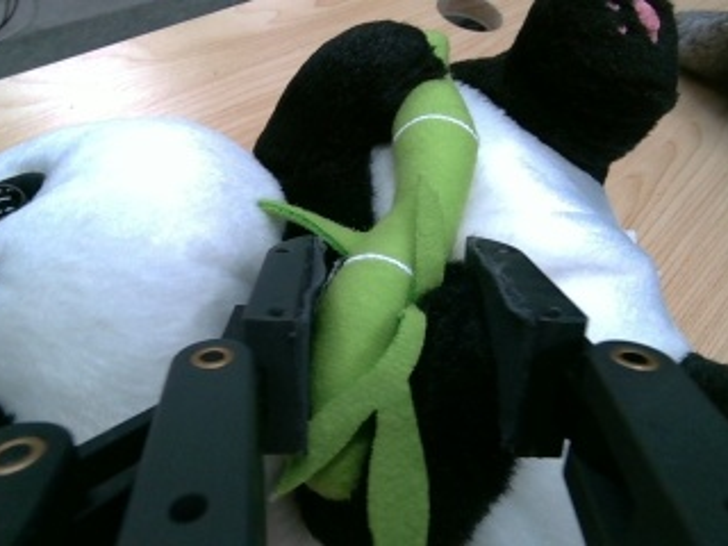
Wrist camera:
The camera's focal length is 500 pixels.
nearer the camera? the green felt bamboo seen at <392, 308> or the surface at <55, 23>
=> green felt bamboo seen at <392, 308>
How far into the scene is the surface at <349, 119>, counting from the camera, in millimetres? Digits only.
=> 137
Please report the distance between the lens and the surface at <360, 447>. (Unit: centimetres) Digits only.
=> 9.3
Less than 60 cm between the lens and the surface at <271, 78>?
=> yes
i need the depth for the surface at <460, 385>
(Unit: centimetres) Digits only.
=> 9.5
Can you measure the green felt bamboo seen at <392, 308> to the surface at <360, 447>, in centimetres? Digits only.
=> 2.7
